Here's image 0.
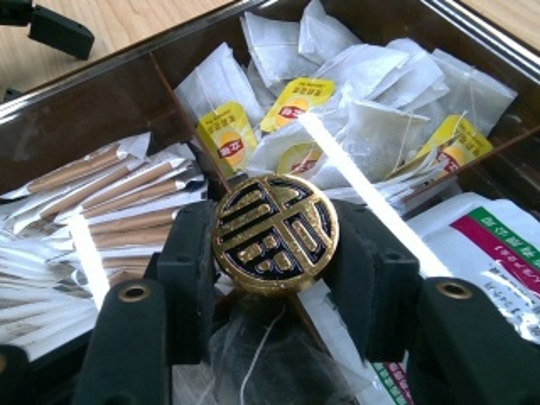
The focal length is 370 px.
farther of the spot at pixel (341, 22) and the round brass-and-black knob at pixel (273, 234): The spot at pixel (341, 22)
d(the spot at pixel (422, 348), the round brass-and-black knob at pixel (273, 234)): 0.040 m
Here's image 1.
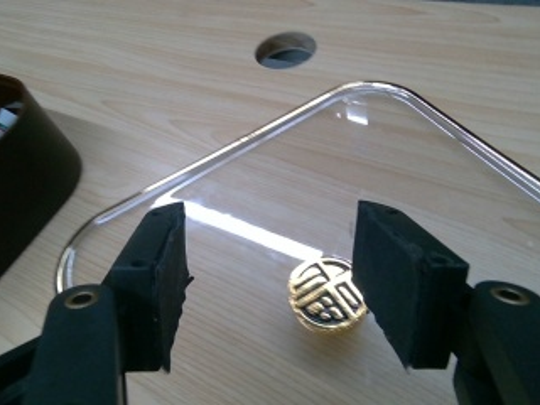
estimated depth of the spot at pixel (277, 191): 0.223 m
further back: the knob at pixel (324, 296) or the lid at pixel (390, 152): The lid
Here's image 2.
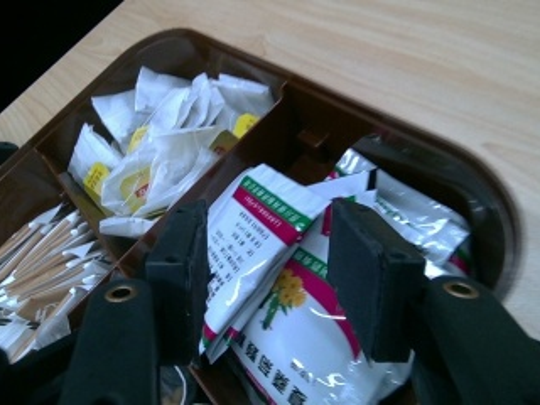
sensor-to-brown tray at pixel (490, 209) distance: 0.131 m
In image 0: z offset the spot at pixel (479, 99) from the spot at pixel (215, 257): 0.072 m
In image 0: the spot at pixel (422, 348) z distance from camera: 0.068 m
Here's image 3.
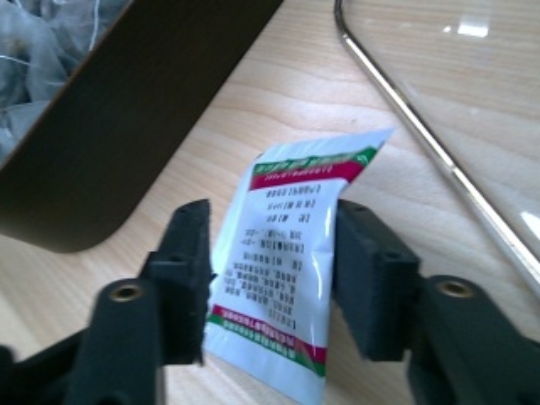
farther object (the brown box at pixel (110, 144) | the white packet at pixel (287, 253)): The brown box
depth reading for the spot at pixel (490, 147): 0.133 m
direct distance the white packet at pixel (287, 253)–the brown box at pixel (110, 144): 0.090 m
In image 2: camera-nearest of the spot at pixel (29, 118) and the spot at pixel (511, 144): The spot at pixel (511, 144)
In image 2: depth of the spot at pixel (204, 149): 0.184 m
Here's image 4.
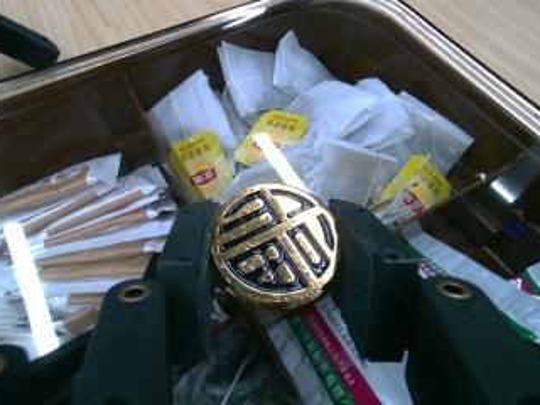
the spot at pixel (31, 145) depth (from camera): 0.163 m
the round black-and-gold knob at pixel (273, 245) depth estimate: 0.092 m
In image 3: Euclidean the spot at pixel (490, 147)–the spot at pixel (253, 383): 0.115 m
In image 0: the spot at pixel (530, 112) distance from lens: 0.155 m
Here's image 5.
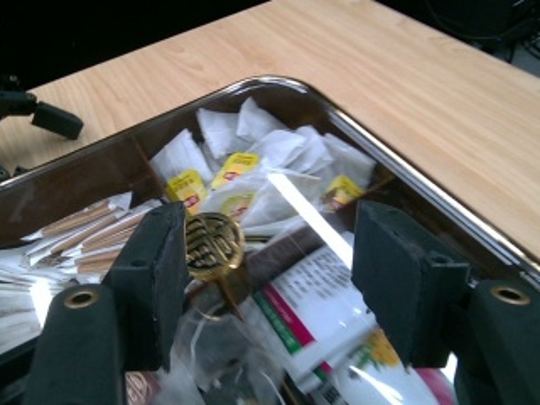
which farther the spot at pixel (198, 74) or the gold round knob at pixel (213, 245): The spot at pixel (198, 74)
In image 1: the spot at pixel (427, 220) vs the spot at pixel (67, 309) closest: The spot at pixel (67, 309)
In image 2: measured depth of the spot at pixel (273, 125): 0.196 m
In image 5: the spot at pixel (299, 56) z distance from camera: 0.401 m
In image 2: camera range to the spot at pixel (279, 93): 0.200 m
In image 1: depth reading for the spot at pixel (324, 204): 0.213 m
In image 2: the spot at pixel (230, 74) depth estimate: 0.223 m
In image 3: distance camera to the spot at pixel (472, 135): 0.137 m
